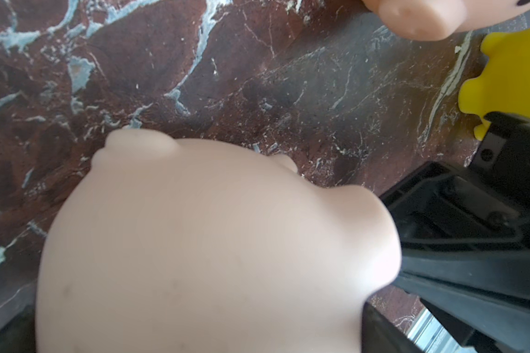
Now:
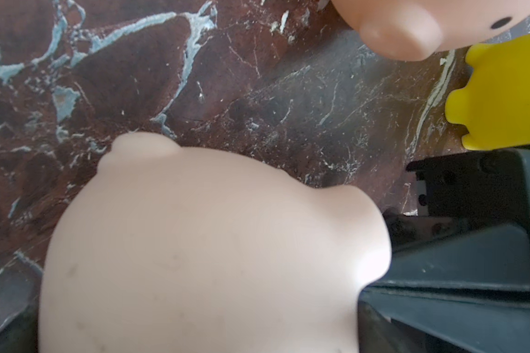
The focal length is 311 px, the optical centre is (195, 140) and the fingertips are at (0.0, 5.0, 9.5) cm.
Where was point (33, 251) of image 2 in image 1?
[46, 222]
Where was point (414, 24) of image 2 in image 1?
out of view
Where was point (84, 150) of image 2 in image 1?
[98, 122]
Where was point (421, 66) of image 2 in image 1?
[436, 53]
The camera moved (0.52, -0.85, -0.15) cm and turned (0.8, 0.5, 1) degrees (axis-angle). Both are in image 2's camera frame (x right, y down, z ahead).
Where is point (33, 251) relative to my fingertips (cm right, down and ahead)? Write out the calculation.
Same point in image 1: (46, 222)
Lens distortion: small, but non-square pixels can throw off triangulation
Depth by eye ~ 13.4 cm
Right of the camera ~ -7.0 cm
Down from the camera ~ 4.5 cm
Offset = (right, down, depth) - fingertips = (-7.0, 4.5, 13.4) - (0.0, 5.0, 9.5) = (-7.0, -0.5, 3.9) cm
Between the fingers? no
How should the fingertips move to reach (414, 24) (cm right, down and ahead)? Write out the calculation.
Same point in image 1: out of view, so can't triangulate
Depth by eye ~ 13.4 cm
Right of the camera ~ 9.5 cm
Down from the camera ~ -4.7 cm
Offset = (right, down, depth) - fingertips = (9.5, -4.7, 13.4) - (0.0, 5.0, 9.5) = (9.5, -9.7, 3.9) cm
Between the fingers? no
